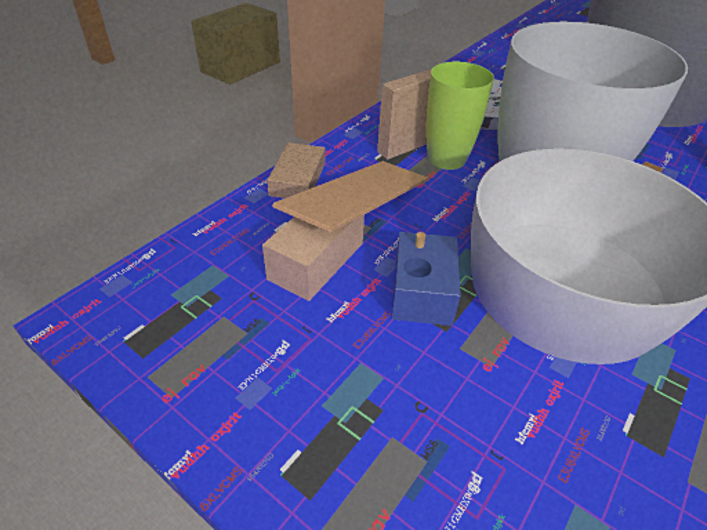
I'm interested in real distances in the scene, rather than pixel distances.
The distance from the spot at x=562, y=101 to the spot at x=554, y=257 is 6 inches.
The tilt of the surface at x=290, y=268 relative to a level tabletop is 90°.
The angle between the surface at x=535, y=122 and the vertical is 5°.
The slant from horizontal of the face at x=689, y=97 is 79°.
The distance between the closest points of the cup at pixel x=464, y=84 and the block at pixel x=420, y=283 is 7 inches.
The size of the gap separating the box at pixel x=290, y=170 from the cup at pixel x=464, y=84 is 5 inches.
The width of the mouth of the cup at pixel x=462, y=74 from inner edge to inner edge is 3 inches.
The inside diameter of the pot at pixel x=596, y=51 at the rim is 7 inches.
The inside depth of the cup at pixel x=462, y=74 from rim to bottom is 4 inches.
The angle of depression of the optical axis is 45°.
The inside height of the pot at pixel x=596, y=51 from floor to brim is 6 inches.
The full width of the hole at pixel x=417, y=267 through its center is 1 inch.
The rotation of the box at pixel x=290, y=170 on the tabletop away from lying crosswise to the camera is 79°.
